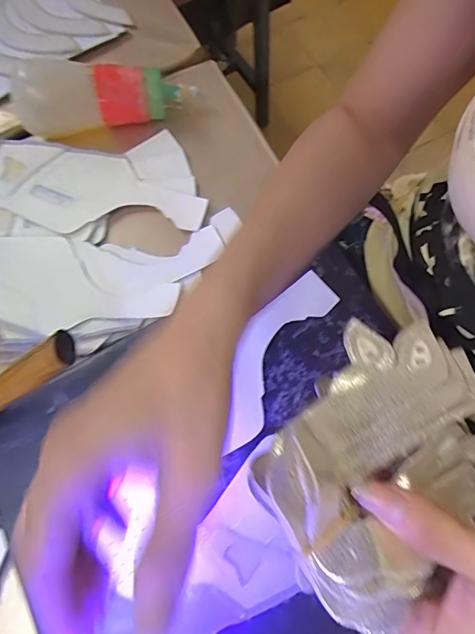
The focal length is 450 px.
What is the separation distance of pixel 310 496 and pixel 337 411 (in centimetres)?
4.3

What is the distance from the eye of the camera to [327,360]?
33.5 cm

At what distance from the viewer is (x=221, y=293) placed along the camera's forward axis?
0.675ft

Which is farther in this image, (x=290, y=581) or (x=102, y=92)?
(x=102, y=92)

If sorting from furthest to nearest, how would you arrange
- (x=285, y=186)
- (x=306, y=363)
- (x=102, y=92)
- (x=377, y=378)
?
(x=102, y=92)
(x=306, y=363)
(x=285, y=186)
(x=377, y=378)

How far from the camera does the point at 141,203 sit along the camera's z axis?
0.400 metres

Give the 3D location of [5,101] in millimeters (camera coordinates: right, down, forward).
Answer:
(-226, -211, 433)

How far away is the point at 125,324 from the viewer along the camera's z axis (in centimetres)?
35.7

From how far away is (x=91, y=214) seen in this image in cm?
39.2

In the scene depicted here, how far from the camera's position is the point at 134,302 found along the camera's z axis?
362 millimetres

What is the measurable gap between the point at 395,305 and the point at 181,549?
0.283 m

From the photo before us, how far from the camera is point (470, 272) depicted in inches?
11.38

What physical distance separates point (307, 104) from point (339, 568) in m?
1.488

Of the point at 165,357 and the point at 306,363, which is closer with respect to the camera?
the point at 165,357

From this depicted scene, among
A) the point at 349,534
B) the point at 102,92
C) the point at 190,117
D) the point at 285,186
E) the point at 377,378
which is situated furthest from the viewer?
the point at 190,117

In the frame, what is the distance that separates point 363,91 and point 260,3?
78.0 cm

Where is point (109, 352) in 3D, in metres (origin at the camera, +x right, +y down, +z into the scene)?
(-0.098, 0.026, 0.351)

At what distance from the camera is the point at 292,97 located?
1.372 meters

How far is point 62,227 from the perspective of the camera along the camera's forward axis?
1.267 feet

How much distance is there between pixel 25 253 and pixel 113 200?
0.280ft

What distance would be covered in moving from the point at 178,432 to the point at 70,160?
0.315 m

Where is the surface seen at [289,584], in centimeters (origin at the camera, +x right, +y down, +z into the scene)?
(3.2, 16.3, 28.7)
